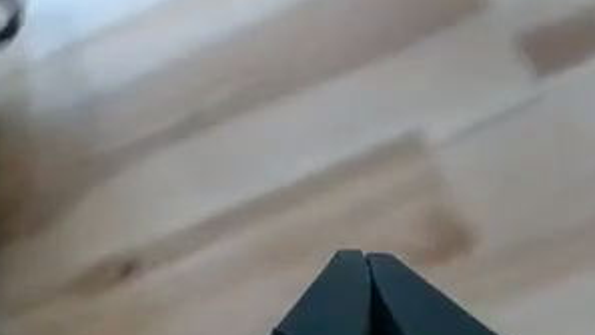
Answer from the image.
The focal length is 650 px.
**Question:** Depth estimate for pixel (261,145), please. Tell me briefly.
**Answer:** The camera is separated from pixel (261,145) by 8.8 inches.

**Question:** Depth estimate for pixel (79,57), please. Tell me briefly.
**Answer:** The camera is separated from pixel (79,57) by 10.4 inches.

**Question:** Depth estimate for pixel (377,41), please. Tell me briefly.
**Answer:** The camera is separated from pixel (377,41) by 9.0 inches.

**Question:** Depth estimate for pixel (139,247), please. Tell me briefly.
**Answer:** The camera is separated from pixel (139,247) by 8.6 inches.

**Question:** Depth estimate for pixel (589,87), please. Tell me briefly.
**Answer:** The camera is separated from pixel (589,87) by 7.9 inches.

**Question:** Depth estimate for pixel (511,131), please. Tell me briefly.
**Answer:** The camera is separated from pixel (511,131) by 7.9 inches.

